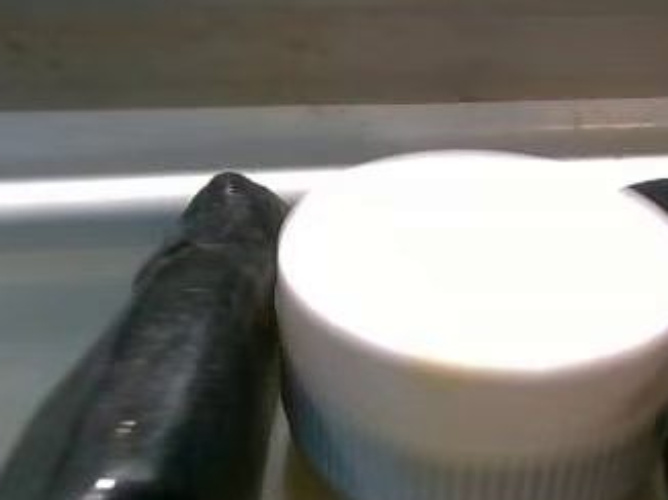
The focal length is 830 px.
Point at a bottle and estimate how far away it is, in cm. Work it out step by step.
Location: (486, 320)
Edges: (289, 419), (664, 419)
Size in pixels = 664 - 289 = 375 px
Actual size ≈ 3.2 cm
Depth = focal length × actual size / size in pixels = 830 × 3.2 / 375 = 7.1 cm
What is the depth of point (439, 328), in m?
0.07
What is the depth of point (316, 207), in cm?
8.3
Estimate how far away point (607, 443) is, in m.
0.07
